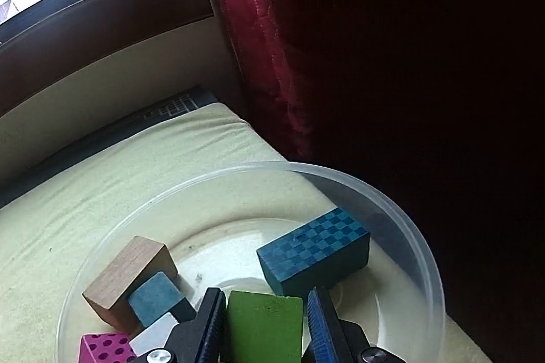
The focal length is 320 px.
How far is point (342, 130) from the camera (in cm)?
38.0
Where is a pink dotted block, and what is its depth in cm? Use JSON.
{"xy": [102, 354], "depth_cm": 13.7}
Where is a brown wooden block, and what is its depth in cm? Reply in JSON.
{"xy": [127, 280], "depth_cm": 17.7}
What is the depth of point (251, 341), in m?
0.102
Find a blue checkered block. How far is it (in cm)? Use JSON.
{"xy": [313, 251], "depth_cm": 17.0}
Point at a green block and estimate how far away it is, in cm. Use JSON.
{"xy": [264, 329], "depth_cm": 10.4}
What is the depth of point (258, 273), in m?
0.207
